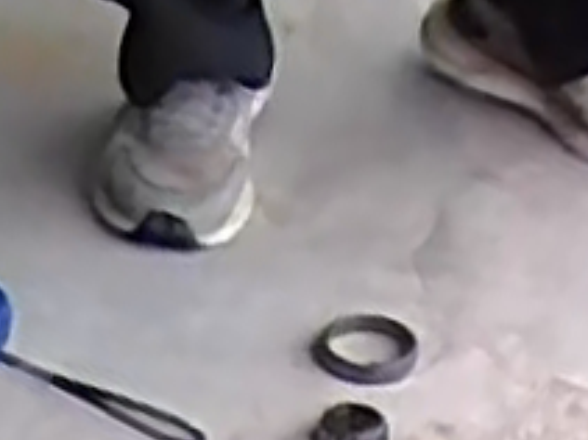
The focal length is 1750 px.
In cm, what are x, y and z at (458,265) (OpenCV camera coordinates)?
(11.0, 3.1, 117.2)

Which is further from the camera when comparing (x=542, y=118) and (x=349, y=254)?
(x=542, y=118)

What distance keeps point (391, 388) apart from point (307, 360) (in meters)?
0.057

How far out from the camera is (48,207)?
1.167m

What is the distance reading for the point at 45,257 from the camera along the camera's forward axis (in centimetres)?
112.2

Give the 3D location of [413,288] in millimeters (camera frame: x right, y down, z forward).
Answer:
(80, 46, 1170)

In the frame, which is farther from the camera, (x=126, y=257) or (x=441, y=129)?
(x=441, y=129)

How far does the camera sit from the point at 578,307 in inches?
45.47

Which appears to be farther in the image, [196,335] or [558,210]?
[558,210]

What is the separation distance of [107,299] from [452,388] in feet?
0.729

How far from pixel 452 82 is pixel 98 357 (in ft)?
1.436

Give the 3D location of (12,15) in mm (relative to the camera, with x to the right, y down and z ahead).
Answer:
(-229, -167, 1464)

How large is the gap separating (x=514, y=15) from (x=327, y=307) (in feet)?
1.575

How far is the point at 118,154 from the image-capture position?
4.015 ft

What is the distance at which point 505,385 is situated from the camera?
3.656 ft

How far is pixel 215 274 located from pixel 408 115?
36.9 cm

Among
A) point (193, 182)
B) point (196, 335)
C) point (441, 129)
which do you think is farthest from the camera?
point (441, 129)

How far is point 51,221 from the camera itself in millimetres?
1148

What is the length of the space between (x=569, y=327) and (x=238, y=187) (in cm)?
23.8

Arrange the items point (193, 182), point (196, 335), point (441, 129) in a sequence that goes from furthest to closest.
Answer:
point (441, 129) > point (193, 182) > point (196, 335)

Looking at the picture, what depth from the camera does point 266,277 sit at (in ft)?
3.686

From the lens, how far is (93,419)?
100.4 cm

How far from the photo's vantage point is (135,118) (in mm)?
1182
